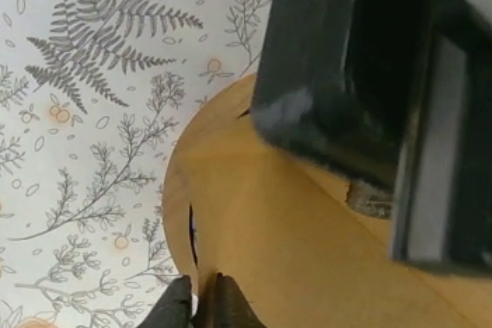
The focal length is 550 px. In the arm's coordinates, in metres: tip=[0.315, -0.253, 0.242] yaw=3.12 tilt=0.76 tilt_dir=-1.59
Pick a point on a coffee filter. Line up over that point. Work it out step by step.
Coffee filter: at (341, 288)
Where the gripper would land: (206, 211)
Gap right in the picture ≈ 0.045 m
Gap up in the picture ≈ -0.006 m
Picture right, in the arm's axes = (cos(yaw), sin(yaw)) = (cos(3.12), sin(3.12)) = (-1.000, 0.022)
Picture up, in the arm's axes = (-sin(yaw), cos(yaw)) = (-0.022, -1.000)
Move = gap right · picture right + gap up · picture up = 0.045 · (-1.000, 0.022) + (-0.006) · (-0.022, -1.000) = (-0.045, 0.007) m
Target = tip + move = (0.315, -0.253) + (-0.045, 0.007) = (0.270, -0.246) m
Distance to move = √((-0.045)² + 0.007²) = 0.046 m
Lined up before the move (within 0.02 m)? 0.046 ≥ 0.02, so no
